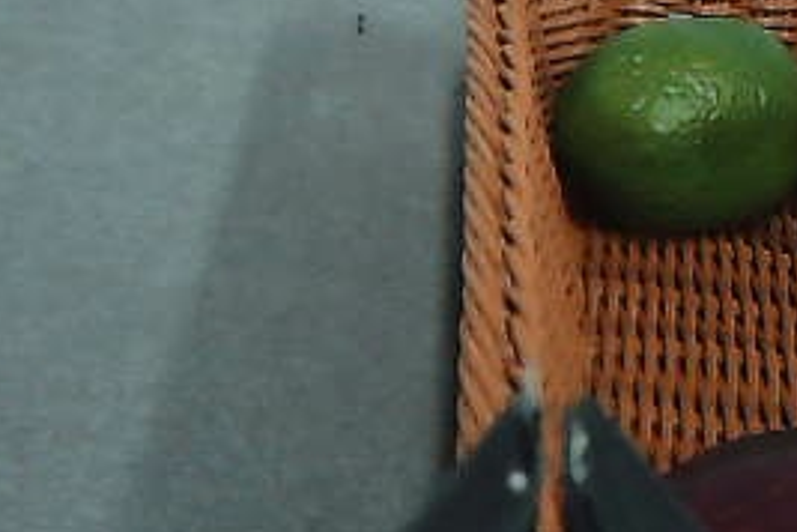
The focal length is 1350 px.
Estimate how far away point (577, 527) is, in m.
0.10
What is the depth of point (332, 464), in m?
0.29
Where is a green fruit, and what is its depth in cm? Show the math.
Position in the image: (688, 118)
Edges: (685, 19), (685, 231)
Apparent size = 231 - 19 = 212 px
True size ≈ 5.6 cm
Depth = focal length × true size / apparent size = 1350 × 5.6 / 212 = 35.7 cm
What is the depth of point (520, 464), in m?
0.11
